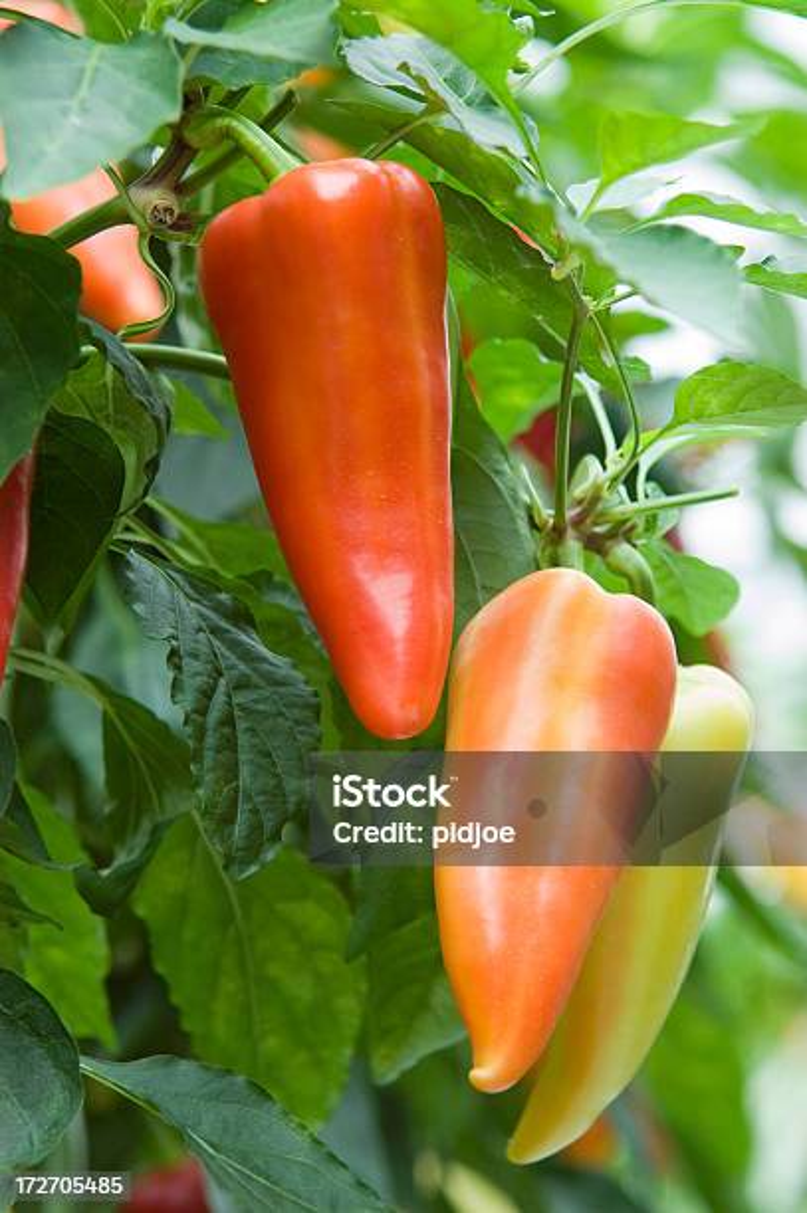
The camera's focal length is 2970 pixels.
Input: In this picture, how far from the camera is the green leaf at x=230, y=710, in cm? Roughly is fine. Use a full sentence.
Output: Looking through the camera, the green leaf at x=230, y=710 is about 75 cm away.
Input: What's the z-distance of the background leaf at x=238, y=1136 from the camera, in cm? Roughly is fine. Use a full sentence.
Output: From the viewpoint of this photo, the background leaf at x=238, y=1136 is 74 cm away.
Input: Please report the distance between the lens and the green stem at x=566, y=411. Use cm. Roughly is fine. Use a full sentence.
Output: The green stem at x=566, y=411 lies at roughly 74 cm from the camera.
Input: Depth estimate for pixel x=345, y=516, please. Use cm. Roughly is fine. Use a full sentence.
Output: Pixel x=345, y=516 sits 67 cm from the camera.
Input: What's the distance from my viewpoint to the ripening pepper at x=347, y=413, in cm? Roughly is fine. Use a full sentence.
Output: The ripening pepper at x=347, y=413 is at a depth of 67 cm.
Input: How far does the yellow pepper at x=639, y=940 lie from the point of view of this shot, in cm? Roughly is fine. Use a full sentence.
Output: The distance from the camera to the yellow pepper at x=639, y=940 is 72 cm.
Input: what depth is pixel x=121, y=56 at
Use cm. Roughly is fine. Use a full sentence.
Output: The camera depth at pixel x=121, y=56 is 64 cm.
